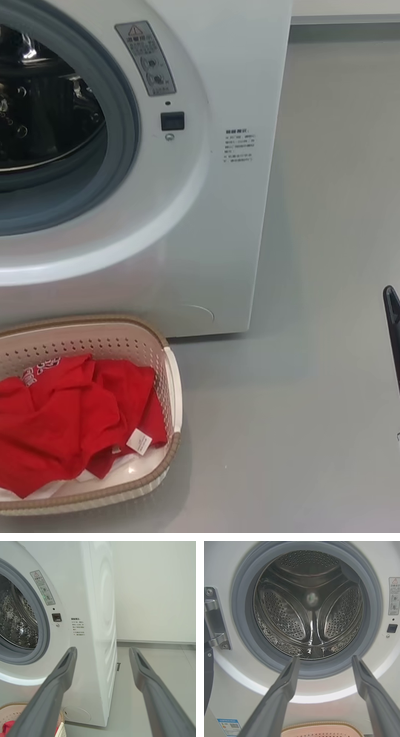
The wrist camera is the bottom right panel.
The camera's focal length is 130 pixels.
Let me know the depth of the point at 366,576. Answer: Approximately 226 millimetres.
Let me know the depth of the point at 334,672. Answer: Approximately 350 millimetres.
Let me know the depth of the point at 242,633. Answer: Approximately 314 millimetres.
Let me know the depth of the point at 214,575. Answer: Approximately 261 millimetres.
